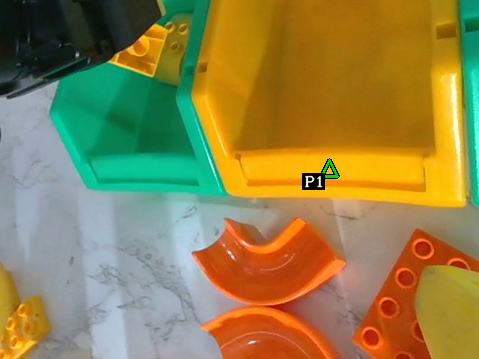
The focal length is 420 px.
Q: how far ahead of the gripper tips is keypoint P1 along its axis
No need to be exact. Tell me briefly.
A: Looks like 11 centimetres.
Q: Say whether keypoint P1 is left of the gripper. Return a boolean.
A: False
